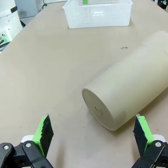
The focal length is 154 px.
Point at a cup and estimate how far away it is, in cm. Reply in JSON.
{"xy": [136, 80], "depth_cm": 17.1}
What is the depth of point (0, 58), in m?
0.38
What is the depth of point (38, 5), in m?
3.35
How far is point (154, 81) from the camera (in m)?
0.18
